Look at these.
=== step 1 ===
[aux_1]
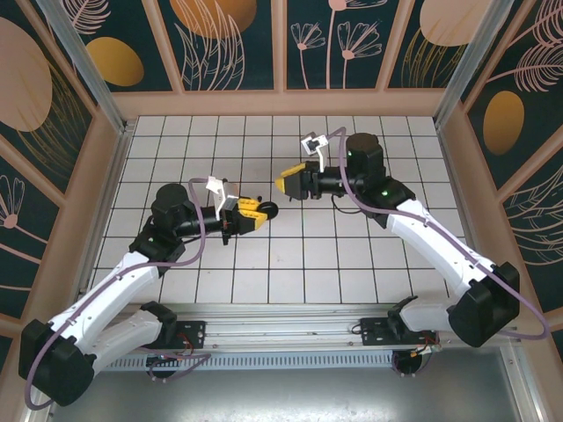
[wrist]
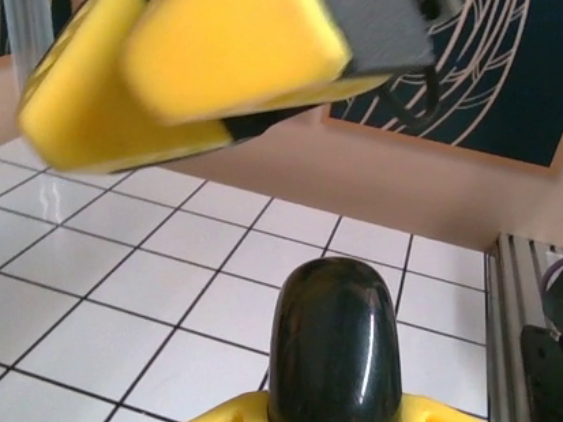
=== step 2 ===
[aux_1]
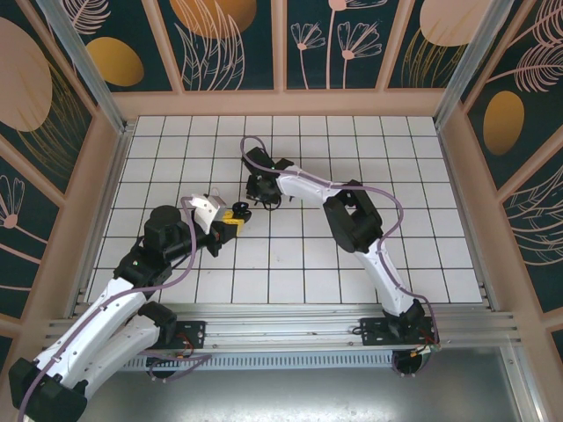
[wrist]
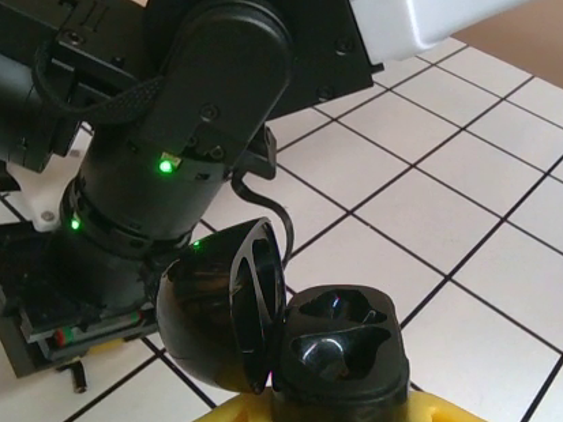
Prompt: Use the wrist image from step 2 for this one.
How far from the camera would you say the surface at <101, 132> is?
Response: The surface at <101, 132> lies at roughly 21.7 cm from the camera.

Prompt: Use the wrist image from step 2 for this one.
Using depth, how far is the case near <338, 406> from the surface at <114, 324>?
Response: From the case near <338, 406> to the surface at <114, 324> it is 22.2 cm.

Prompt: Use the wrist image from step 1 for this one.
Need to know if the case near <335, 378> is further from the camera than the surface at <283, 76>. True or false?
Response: False

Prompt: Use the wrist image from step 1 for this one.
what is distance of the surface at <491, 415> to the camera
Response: Measured from the camera, the surface at <491, 415> is 46.0 cm away.

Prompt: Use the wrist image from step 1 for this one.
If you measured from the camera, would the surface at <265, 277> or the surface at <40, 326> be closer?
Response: Between the surface at <265, 277> and the surface at <40, 326>, the one that comes first in depth is the surface at <40, 326>.

